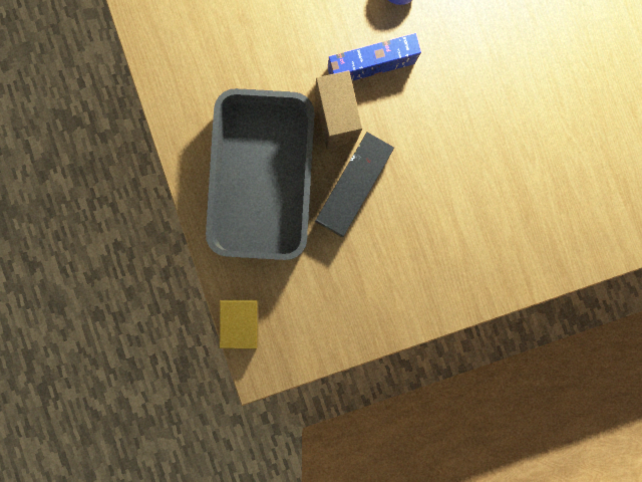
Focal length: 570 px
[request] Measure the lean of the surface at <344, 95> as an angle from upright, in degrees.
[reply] 90 degrees
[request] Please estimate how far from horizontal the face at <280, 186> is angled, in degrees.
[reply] 0 degrees
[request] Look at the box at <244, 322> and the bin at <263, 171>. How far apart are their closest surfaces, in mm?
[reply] 56 millimeters
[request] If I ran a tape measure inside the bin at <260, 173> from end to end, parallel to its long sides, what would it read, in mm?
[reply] 201 millimeters
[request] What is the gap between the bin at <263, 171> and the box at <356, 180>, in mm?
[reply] 9 millimeters
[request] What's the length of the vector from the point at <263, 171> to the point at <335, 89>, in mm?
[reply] 150 millimeters
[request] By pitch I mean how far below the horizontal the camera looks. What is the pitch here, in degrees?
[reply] 88 degrees
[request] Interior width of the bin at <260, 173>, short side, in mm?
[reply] 114 millimeters
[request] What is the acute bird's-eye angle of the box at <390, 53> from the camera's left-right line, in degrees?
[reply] 15 degrees
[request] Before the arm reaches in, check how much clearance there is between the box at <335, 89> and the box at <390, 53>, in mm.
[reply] 9 millimeters
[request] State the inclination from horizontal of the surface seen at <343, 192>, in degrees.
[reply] 0 degrees
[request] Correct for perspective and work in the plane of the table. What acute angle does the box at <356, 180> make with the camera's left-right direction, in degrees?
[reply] 60 degrees
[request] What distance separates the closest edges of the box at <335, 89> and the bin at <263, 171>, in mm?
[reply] 8 millimeters
